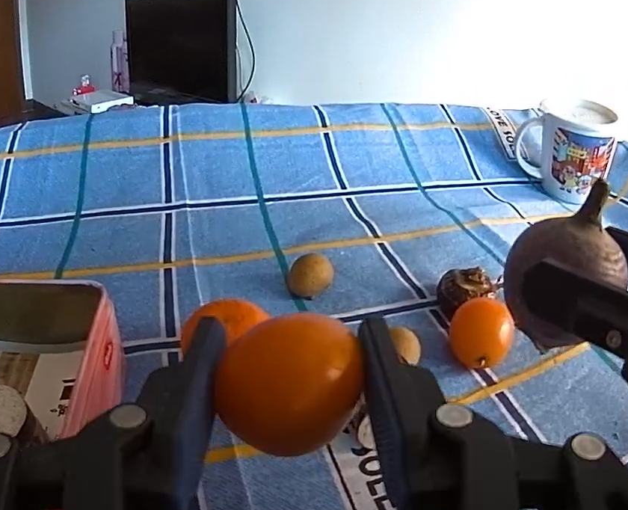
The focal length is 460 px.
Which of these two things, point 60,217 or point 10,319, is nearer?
point 10,319

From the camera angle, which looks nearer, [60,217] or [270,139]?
[60,217]

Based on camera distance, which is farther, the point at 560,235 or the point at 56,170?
the point at 56,170

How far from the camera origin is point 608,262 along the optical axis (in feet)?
0.42

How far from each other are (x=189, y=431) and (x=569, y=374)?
22.1cm

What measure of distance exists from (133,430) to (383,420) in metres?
0.05

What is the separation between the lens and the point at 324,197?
394 mm

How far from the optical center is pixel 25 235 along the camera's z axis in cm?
30.9

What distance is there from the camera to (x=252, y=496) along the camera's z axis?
0.16 metres

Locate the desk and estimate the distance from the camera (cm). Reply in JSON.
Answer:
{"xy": [229, 182], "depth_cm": 38.4}

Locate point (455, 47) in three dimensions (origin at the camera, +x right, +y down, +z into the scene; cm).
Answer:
(40.7, -57.5, 115.0)

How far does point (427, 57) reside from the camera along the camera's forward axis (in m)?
1.22

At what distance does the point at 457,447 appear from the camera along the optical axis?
0.238 feet

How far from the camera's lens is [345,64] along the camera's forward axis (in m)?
1.40

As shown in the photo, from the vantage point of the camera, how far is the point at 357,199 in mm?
399

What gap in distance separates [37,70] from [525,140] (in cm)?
410.8

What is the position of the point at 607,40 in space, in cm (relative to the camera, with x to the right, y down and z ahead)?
(74.2, -50.9, 87.3)

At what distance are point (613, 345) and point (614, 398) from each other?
0.14 m
